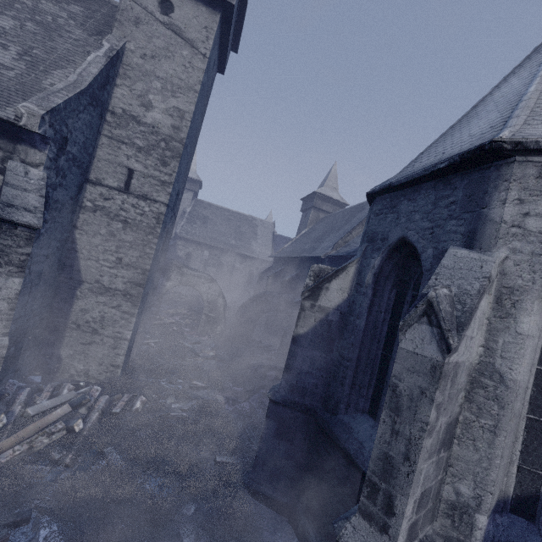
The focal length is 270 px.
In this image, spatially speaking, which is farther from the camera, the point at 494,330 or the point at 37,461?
the point at 37,461

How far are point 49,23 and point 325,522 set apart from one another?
586 inches

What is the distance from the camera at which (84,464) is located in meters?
5.77

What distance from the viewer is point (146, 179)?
9281 millimetres

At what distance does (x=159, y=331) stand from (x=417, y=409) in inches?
591

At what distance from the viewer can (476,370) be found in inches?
141

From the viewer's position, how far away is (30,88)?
22.4 feet

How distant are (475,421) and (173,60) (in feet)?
40.6

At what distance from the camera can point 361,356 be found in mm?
5676

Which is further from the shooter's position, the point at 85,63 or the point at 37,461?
the point at 85,63

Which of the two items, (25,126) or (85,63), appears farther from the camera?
(85,63)

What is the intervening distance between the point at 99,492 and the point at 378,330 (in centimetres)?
607

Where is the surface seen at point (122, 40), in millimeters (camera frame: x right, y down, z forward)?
(-4829, -7498, 8805)

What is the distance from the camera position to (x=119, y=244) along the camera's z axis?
9188 mm

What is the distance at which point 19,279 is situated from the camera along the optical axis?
18.7ft

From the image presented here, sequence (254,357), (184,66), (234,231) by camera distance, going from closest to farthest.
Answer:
(184,66) → (254,357) → (234,231)

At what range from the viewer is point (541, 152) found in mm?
3535

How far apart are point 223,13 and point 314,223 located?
2216 cm

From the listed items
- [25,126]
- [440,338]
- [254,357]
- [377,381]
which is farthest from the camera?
[254,357]

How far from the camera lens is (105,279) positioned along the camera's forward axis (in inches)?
360

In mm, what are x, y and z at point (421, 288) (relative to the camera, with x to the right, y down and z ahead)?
(2509, 290, 4523)

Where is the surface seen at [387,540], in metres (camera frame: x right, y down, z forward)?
(1.28, 2.97, 2.98)

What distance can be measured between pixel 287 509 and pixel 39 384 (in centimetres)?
807
